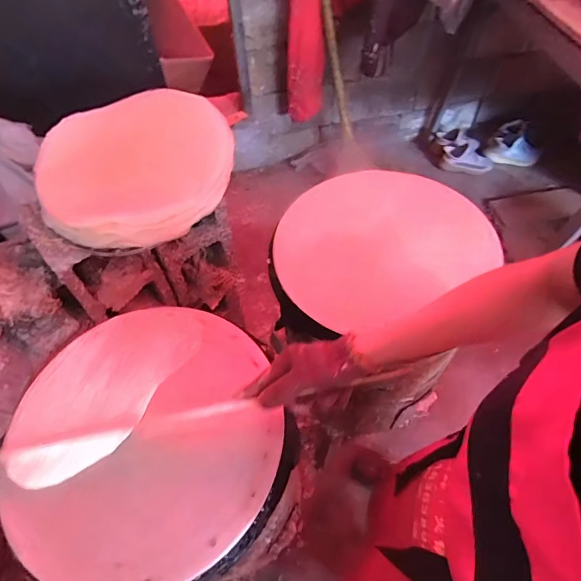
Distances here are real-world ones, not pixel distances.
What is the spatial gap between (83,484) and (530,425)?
497 millimetres

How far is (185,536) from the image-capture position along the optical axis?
461 mm

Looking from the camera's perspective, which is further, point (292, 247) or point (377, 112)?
point (377, 112)

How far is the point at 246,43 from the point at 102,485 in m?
1.60

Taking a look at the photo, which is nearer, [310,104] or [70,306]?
[70,306]

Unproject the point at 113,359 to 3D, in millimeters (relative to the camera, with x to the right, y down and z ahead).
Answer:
(-258, 101, 595)

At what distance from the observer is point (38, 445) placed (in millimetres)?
495

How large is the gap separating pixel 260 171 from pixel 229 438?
1620 mm

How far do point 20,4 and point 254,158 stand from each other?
1046 mm

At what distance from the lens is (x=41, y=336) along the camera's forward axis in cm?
87.1

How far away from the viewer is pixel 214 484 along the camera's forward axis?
0.49m

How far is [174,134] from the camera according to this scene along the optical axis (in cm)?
79.3

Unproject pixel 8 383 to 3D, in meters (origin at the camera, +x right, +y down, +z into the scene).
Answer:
(-0.561, 0.186, 0.806)

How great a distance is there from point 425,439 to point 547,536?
106.3cm

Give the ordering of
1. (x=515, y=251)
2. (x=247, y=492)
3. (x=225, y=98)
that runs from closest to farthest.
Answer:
1. (x=247, y=492)
2. (x=515, y=251)
3. (x=225, y=98)

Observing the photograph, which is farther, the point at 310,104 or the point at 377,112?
the point at 377,112

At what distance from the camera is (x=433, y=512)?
392mm

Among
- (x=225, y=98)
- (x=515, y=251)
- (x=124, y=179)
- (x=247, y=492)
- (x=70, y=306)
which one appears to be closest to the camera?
(x=247, y=492)

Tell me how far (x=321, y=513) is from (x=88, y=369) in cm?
85.6

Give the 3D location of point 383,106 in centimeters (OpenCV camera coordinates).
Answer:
(42.5, -84.0, 193.3)

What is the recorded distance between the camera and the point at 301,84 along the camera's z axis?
1.65 metres

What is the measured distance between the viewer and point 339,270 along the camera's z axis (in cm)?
75.7

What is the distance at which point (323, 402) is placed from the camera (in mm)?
460
